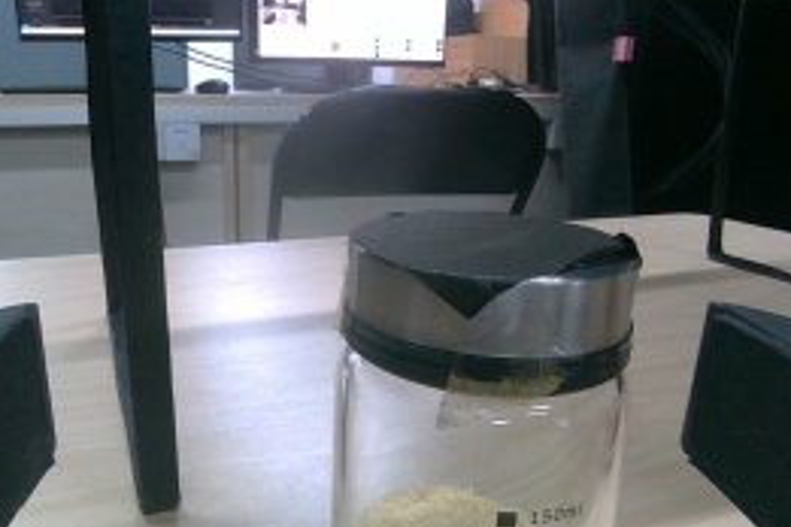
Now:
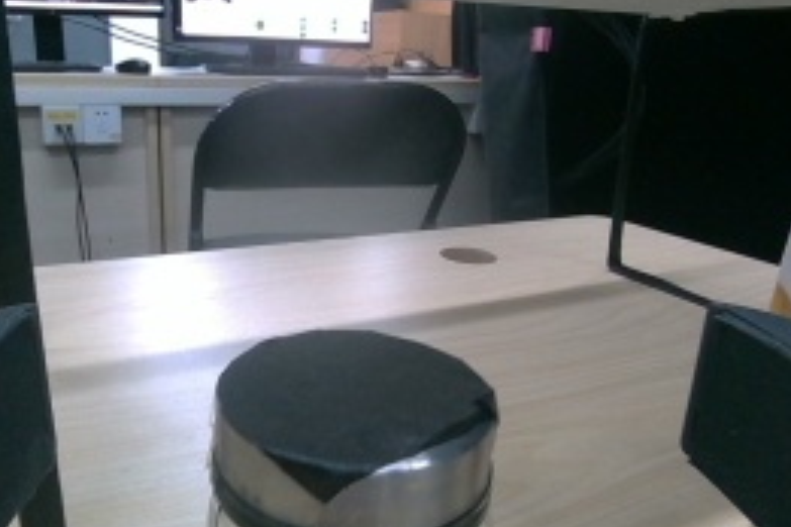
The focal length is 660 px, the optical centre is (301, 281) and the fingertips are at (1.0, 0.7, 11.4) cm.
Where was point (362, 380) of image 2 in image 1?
[494, 220]
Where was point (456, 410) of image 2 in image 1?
[596, 246]
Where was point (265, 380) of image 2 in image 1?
[398, 221]
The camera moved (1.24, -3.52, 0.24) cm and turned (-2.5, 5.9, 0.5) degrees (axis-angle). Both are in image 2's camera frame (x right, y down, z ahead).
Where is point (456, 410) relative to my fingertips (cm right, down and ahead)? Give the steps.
Match in image 1: (596, 246)
Lens distortion: small
With the camera's turn undone = (596, 246) rotated by (2.5, -5.9, -0.5) degrees = (518, 217)
Disparity in y = 217 - 410 = -193 px
Pixels from centre = 217 - 281 = -64 px
Depth = (focal length * move down - pixels from centre * move ahead) / disparity = (660 * (-3.52) - (-64) * 0.24) / (-193) = (-2323.2 - (-15.36)) / (-193) = -2307.84 / (-193) = 12.0 cm
Right of the camera = (x - centre x) * depth / focal length = (456 - 301) * 12.0 / 660 = 2.8 cm
Down from the camera = (y - centre y) * depth / focal length = (410 - 281) * 12.0 / 660 = 2.3 cm
From the fingertips = (right, down, depth) - fingertips = (2.8, 2.3, 12.0) - (1.0, 0.7, 11.4) = (1.8, 1.6, 0.6) cm
Between the fingers? maybe
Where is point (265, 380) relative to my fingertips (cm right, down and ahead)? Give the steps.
Match in image 1: (398, 221)
Lens distortion: small
With the camera's turn undone = (398, 221) rotated by (2.5, -5.9, -0.5) degrees = (329, 192)
Disparity in y = 192 - 380 = -188 px
Pixels from centre = 192 - 281 = -89 px
Depth = (focal length * move down - pixels from centre * move ahead) / disparity = (660 * (-3.52) - (-89) * 0.24) / (-188) = (-2323.2 - (-21.36)) / (-188) = -2301.84 / (-188) = 12.2 cm
Right of the camera = (x - centre x) * depth / focal length = (265 - 301) * 12.2 / 660 = -0.7 cm
Down from the camera = (y - centre y) * depth / focal length = (380 - 281) * 12.2 / 660 = 1.8 cm
From the fingertips = (right, down, depth) - fingertips = (-0.7, 1.8, 12.2) - (1.0, 0.7, 11.4) = (-1.7, 1.1, 0.8) cm
Between the fingers? maybe
